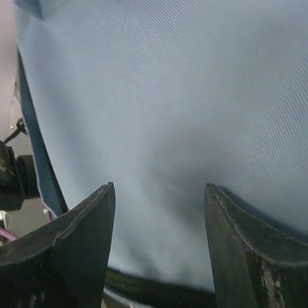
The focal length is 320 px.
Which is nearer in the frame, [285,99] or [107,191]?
[285,99]

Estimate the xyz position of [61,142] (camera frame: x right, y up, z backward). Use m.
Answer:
(-0.066, 0.008, -0.231)

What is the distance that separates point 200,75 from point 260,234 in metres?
0.08

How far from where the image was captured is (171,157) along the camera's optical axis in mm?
156

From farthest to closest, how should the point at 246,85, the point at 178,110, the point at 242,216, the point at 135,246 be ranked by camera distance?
1. the point at 135,246
2. the point at 178,110
3. the point at 246,85
4. the point at 242,216

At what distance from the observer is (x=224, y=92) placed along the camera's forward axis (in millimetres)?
129

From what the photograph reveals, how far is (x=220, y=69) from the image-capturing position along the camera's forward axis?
129 millimetres

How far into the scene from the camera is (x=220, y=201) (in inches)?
4.55

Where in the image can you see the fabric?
[233, 76]

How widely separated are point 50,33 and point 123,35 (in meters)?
0.09

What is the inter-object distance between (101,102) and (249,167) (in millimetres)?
106

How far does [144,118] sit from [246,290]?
0.378 feet

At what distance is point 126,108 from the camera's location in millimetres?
177

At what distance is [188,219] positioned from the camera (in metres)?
0.15

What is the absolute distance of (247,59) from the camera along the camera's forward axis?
12.0 centimetres

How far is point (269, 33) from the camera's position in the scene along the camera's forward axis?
111mm

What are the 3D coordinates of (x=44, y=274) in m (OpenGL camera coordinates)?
(-0.024, -0.026, -0.069)

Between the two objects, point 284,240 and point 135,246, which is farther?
point 135,246
